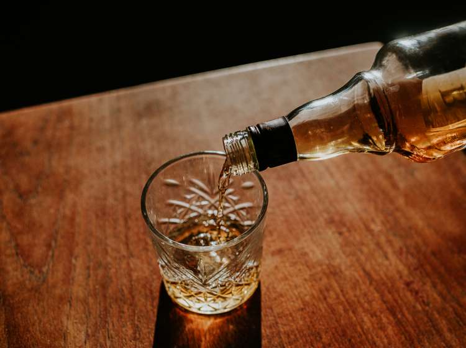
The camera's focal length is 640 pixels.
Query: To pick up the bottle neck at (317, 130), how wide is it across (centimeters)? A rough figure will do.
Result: 4 cm
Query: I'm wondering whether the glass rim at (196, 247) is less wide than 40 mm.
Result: No
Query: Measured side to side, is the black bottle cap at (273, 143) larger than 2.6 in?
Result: No
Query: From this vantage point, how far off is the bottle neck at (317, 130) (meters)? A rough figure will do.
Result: 0.43 m
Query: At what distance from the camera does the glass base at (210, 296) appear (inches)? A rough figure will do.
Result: 18 in
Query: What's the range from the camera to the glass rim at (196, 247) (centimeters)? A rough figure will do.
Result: 41 cm
